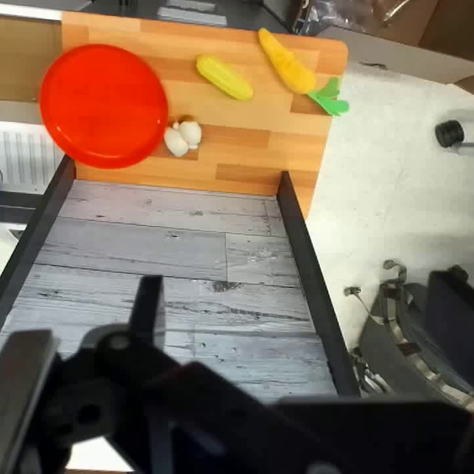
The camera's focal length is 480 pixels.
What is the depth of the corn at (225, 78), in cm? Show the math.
True size ≈ 9.1 cm
Opposite edges: (197, 57), (251, 97)
Size in pixels = √((251 − 197)² + (97 − 57)²) = 67 px
Distance from the camera = focal length × true size / size in pixels = 480 × 9.1 / 67 = 65.2 cm
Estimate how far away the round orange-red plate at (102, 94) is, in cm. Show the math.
True size ≈ 18.0 cm
Opposite edges: (39, 106), (167, 106)
Size in pixels = 167 − 39 = 128 px
Distance from the camera = focal length × true size / size in pixels = 480 × 18.0 / 128 = 67.5 cm
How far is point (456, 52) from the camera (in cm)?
103.4
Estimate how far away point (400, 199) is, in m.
1.385
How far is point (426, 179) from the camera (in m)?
1.355
